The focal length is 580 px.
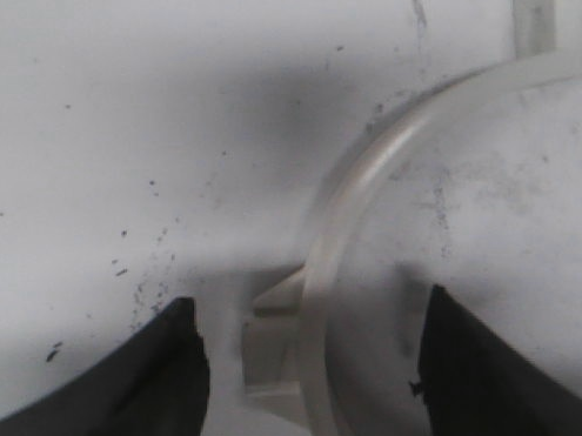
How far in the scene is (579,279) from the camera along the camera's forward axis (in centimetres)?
13.8

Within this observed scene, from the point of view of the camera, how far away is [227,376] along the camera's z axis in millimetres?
141

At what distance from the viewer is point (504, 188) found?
0.137 meters

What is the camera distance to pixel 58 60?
136mm

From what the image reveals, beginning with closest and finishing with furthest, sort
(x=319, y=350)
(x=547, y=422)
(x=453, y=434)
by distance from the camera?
(x=547, y=422) → (x=453, y=434) → (x=319, y=350)

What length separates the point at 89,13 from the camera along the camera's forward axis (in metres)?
0.135

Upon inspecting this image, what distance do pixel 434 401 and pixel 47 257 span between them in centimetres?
9.3

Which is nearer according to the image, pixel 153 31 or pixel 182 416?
pixel 182 416

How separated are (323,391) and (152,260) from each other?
5.1cm

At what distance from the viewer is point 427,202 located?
0.450ft

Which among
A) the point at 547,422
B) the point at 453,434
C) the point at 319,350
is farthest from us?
the point at 319,350

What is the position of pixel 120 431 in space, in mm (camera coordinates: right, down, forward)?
(-22, 28, 78)

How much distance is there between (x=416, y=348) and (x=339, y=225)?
36 mm

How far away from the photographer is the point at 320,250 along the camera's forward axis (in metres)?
0.134

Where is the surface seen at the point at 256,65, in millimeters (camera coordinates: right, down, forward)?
(-8, -36, 135)

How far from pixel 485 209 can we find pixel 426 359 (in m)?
0.040

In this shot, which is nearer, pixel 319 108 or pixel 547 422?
pixel 547 422

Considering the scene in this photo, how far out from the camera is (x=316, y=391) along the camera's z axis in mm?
129

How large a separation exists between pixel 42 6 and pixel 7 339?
78 millimetres

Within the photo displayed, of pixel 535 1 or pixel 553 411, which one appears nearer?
pixel 553 411

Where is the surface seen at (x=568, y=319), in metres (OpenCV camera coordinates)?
(0.068, 0.025, 0.139)

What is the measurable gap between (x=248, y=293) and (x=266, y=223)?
0.017m

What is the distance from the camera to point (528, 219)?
13.7 centimetres
